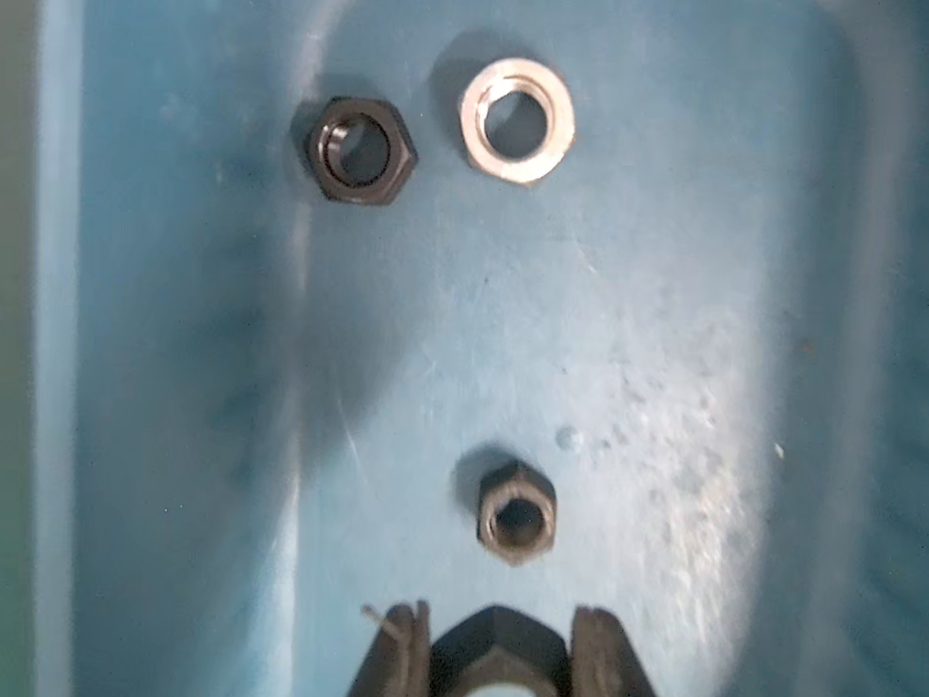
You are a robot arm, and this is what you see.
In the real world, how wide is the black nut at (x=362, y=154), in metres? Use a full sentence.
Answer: The physical width of the black nut at (x=362, y=154) comes out to 0.023 meters.
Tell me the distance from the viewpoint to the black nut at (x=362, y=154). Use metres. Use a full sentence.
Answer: The black nut at (x=362, y=154) appears at a camera distance of 0.140 meters.
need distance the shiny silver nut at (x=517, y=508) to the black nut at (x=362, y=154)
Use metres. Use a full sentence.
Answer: The vector from the shiny silver nut at (x=517, y=508) to the black nut at (x=362, y=154) has a length of 0.083 meters.
